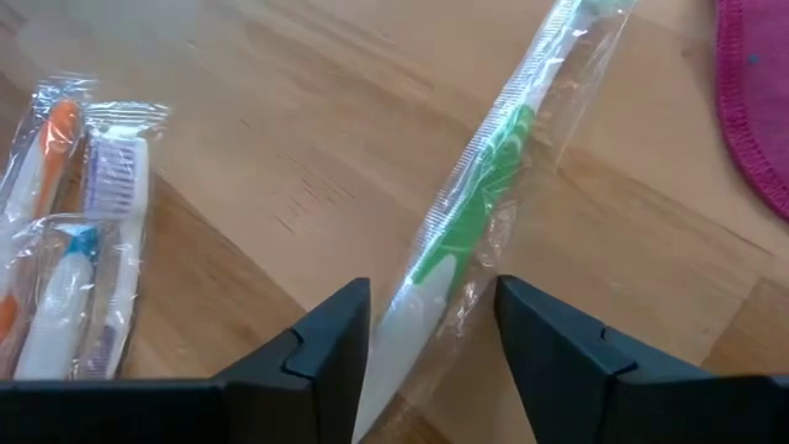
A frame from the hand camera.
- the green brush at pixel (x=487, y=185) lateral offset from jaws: 1.4 cm right
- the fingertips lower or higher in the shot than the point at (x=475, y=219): Lower
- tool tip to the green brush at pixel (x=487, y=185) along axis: 1.6 cm
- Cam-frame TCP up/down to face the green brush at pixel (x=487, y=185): Up
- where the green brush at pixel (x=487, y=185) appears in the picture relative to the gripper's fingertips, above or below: Above
